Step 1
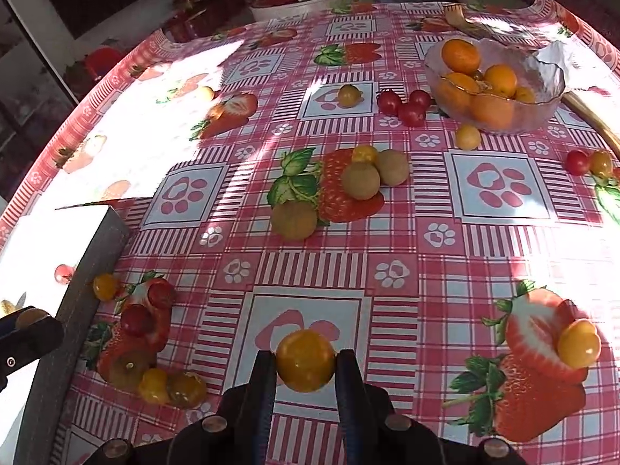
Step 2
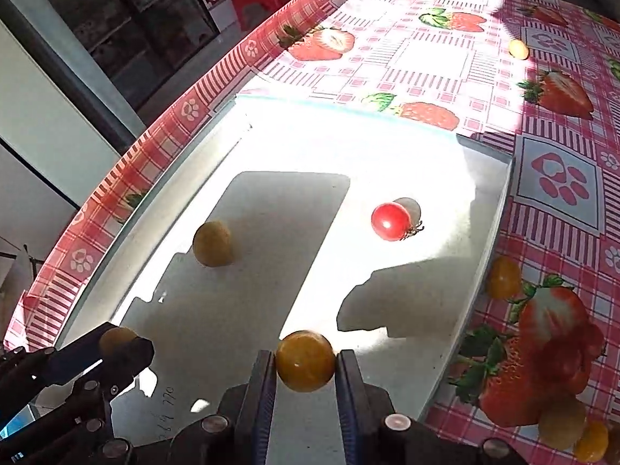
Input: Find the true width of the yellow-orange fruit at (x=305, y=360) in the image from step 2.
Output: around 0.8 inches
